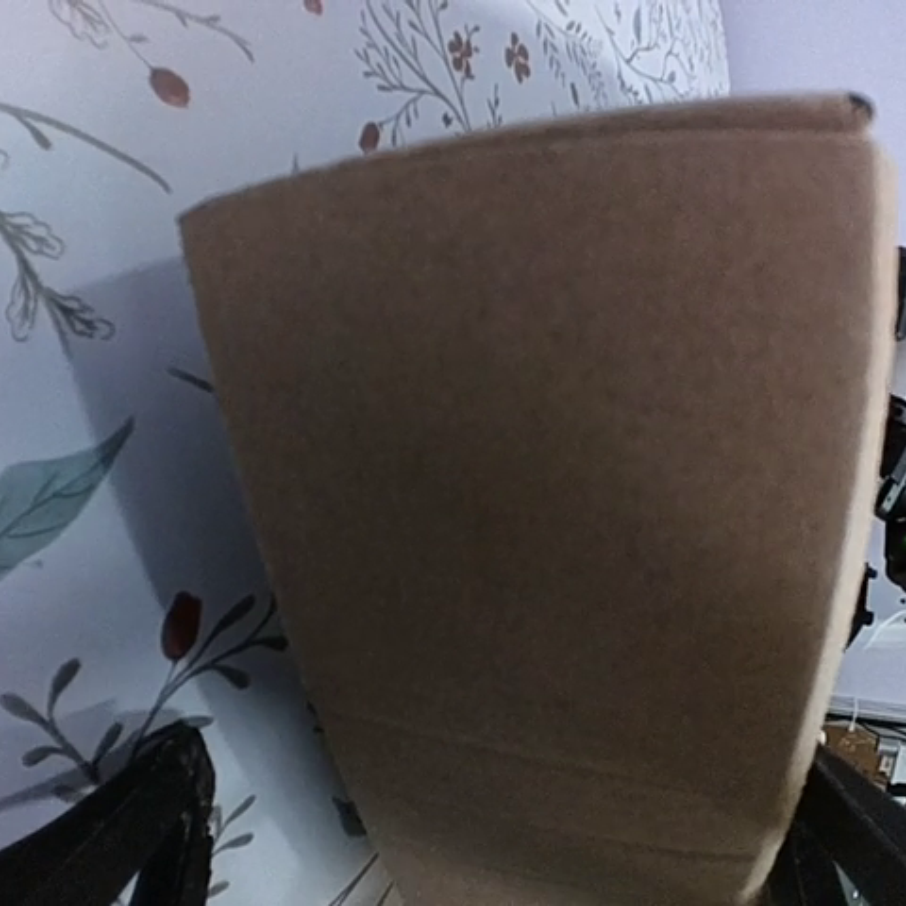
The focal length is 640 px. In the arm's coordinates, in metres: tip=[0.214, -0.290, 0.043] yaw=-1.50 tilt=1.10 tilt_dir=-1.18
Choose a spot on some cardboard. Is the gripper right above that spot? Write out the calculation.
Cardboard: at (552, 376)
Spot straight below the gripper: (487, 776)
Offset right in the picture ≈ -0.022 m, after correcting for the viewing angle (in raw pixels, the point is right of the landing spot)
Offset up in the picture ≈ 0.064 m
Picture right, in the arm's axes = (cos(yaw), sin(yaw)) = (cos(-1.50), sin(-1.50)) = (0.071, -0.997)
Picture up, in the arm's axes = (-sin(yaw), cos(yaw)) = (0.997, 0.071)
Move = offset right × picture right + offset up × picture up = -0.022 × (0.071, -0.997) + 0.064 × (0.997, 0.071) = (0.062, 0.026) m
Target = tip + move = (0.214, -0.290) + (0.062, 0.026) = (0.276, -0.264) m
Distance to move = √(0.062² + 0.026²) = 0.067 m
Lined up (within 0.02 m)? 0.067 ≥ 0.02, so no
